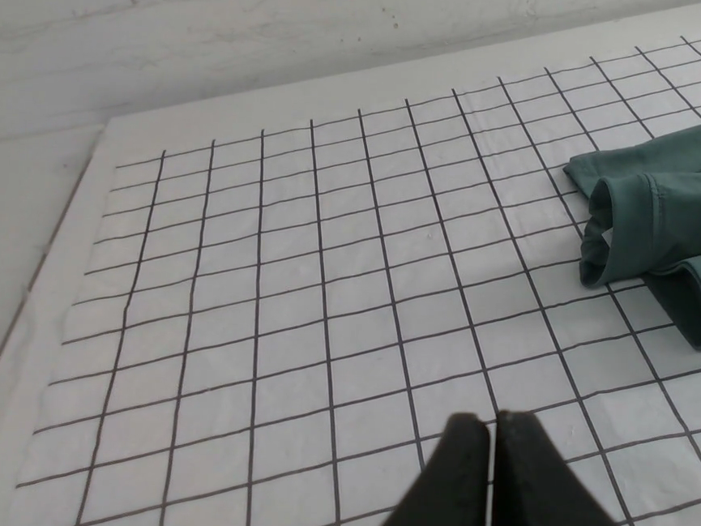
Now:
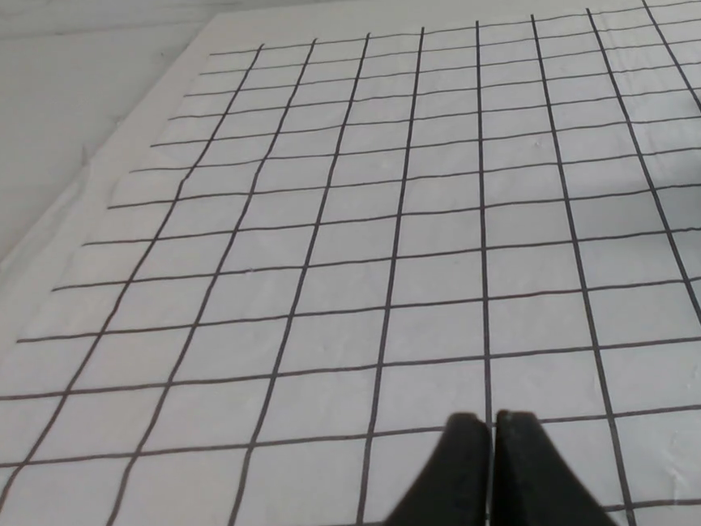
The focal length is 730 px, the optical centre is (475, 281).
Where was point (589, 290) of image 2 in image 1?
[488, 370]
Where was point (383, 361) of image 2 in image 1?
[337, 457]
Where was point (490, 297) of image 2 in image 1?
[412, 386]
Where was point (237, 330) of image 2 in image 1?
[209, 447]
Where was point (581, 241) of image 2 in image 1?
[476, 326]
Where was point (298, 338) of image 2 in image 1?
[262, 447]
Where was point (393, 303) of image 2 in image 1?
[335, 403]
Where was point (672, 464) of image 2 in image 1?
hidden
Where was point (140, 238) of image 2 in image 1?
[101, 371]
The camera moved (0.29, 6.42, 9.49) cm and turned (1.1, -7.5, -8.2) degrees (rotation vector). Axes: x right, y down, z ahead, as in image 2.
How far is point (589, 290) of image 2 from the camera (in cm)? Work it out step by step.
Match in image 1: (488, 370)
Lens distortion: small
Without the rotation = (488, 370) rotated by (-1.1, 7.5, 8.2) degrees = (570, 393)
Shift in y = 393 - 290 = 103 px
Pixels from centre = 393 - 281 = 112 px
Depth = (focal length * move down - pixels from centre * move ahead) / shift = (730 * 6.42 - 112 * 9.49) / 103 = (4686.6 - 1062.88) / 103 = 3623.72 / 103 = 35.2 cm
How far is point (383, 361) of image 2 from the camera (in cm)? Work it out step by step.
Match in image 1: (337, 457)
Lens distortion: small
Without the rotation = (337, 457) rotated by (-1.1, 7.5, 8.2) degrees = (409, 454)
Shift in y = 454 - 361 = 93 px
Pixels from centre = 454 - 281 = 173 px
Depth = (focal length * move down - pixels from centre * move ahead) / shift = (730 * 6.42 - 173 * 9.49) / 93 = (4686.6 - 1641.77) / 93 = 3044.83 / 93 = 32.7 cm
